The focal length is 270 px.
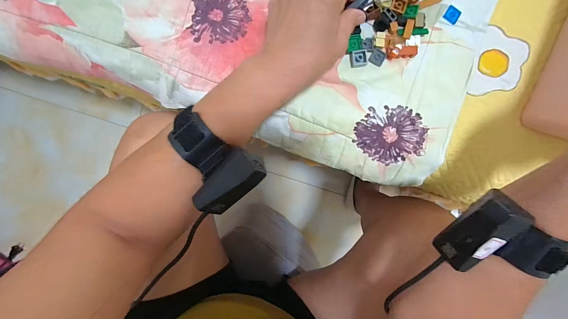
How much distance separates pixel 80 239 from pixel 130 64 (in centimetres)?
19.7

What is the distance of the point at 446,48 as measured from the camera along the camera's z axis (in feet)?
1.008

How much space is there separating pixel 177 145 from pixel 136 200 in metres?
0.063

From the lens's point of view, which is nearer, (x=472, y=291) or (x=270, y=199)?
(x=472, y=291)

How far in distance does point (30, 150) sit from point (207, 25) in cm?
86.6

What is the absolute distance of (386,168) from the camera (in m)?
0.328

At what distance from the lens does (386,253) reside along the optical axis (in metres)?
0.340

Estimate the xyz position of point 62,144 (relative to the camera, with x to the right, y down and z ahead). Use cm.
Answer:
(-63.4, -4.4, 76.8)

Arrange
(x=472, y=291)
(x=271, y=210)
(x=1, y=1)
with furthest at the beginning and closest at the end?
(x=271, y=210), (x=1, y=1), (x=472, y=291)

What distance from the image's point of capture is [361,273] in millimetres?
369

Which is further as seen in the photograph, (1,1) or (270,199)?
(270,199)

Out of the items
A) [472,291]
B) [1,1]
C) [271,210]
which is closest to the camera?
[472,291]

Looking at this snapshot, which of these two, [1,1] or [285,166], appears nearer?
[1,1]

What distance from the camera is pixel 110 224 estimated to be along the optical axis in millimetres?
234

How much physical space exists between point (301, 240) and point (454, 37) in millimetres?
560

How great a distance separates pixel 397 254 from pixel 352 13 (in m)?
0.278

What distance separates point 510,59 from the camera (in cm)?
31.1

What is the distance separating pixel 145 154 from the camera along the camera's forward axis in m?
0.248

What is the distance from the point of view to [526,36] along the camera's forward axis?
317mm

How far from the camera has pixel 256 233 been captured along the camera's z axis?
0.549m

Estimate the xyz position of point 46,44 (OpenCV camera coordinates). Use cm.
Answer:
(-27.8, -13.5, 31.4)

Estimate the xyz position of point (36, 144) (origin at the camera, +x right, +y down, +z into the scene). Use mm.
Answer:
(-752, -46, 817)

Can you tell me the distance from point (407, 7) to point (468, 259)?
0.867 feet
